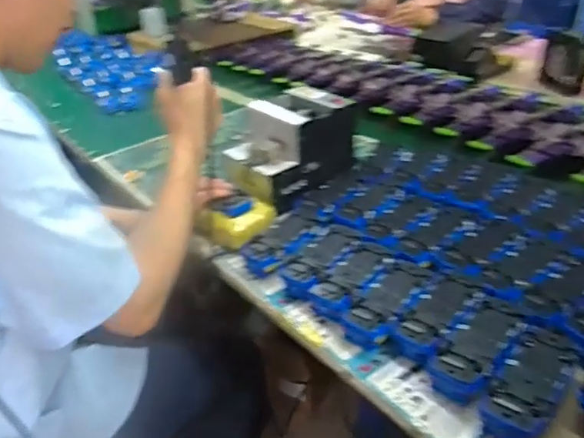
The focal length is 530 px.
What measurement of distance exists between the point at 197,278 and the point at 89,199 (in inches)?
17.57

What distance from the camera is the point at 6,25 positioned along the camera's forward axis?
55.9 centimetres

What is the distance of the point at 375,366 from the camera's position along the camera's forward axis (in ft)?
1.95

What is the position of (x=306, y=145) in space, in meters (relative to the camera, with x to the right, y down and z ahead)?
(0.016, -0.114, 0.839)

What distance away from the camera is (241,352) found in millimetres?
962

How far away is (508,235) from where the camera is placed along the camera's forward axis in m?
0.74

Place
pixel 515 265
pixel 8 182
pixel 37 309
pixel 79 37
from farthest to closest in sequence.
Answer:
pixel 79 37
pixel 515 265
pixel 37 309
pixel 8 182

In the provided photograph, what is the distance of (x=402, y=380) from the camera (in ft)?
1.91

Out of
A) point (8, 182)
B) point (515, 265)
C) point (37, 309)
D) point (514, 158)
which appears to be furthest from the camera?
point (514, 158)

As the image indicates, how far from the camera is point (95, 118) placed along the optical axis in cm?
125.5

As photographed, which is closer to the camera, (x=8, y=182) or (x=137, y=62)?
(x=8, y=182)

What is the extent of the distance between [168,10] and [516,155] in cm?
170.0

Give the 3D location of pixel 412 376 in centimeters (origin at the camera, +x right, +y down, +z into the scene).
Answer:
(12.3, 16.8, 58.7)

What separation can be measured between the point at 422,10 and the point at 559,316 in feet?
4.90

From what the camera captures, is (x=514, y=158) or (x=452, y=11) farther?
(x=452, y=11)

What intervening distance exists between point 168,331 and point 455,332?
0.57 meters

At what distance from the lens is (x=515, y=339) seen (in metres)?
0.57

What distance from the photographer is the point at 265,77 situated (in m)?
1.41

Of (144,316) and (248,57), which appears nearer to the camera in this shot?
(144,316)

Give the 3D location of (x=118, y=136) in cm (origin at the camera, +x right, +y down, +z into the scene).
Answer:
(-41.1, -19.1, 119.1)

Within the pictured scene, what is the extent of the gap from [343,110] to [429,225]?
223mm

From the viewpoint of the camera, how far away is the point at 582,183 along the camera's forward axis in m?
0.89

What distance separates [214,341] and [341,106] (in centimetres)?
47.6
